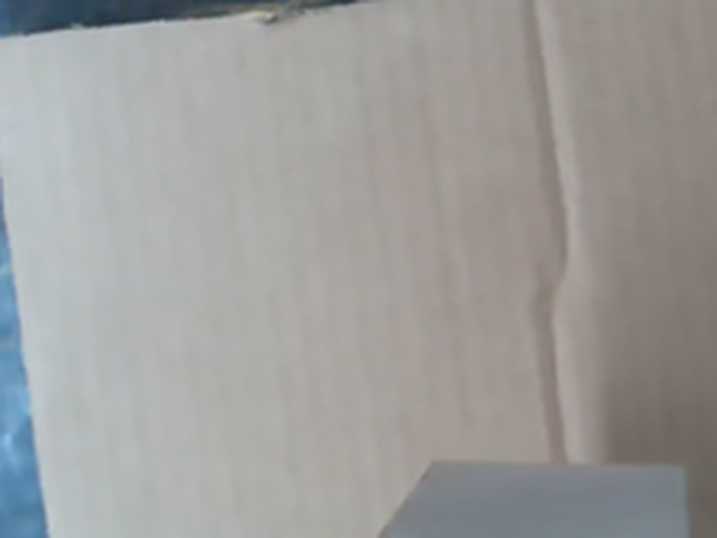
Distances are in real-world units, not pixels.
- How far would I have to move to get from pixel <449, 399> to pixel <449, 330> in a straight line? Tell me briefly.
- Estimated: 1.8 cm.
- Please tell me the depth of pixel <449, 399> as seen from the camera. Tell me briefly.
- Maybe 36.2 cm.
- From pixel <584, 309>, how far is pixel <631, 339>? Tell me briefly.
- 1.5 cm or so.
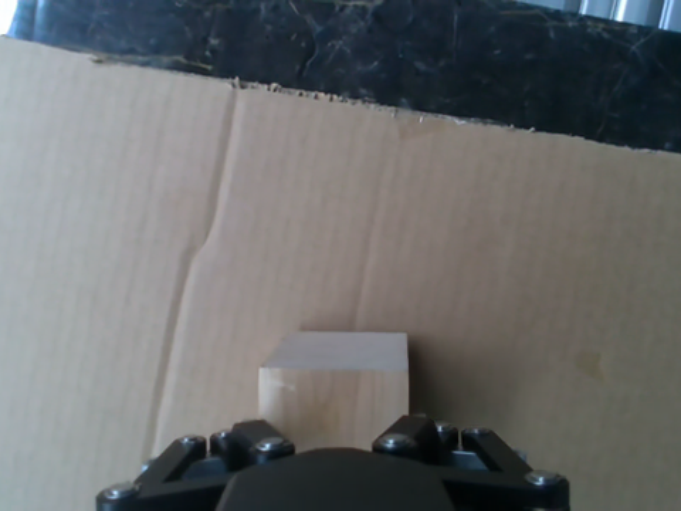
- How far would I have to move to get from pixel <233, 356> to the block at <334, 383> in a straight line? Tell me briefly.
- Estimated: 13.8 cm.
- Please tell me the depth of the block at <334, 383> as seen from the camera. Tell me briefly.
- Maybe 18.6 cm.
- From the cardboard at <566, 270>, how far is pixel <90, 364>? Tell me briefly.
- 23.6 cm or so.
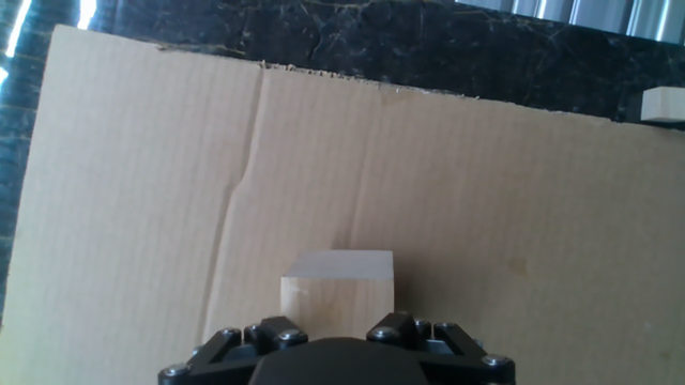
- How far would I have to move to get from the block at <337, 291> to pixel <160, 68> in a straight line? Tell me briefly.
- Estimated: 22.3 cm.
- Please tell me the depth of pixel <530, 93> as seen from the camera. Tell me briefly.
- Maybe 32.2 cm.
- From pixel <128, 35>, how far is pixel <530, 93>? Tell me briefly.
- 27.5 cm or so.
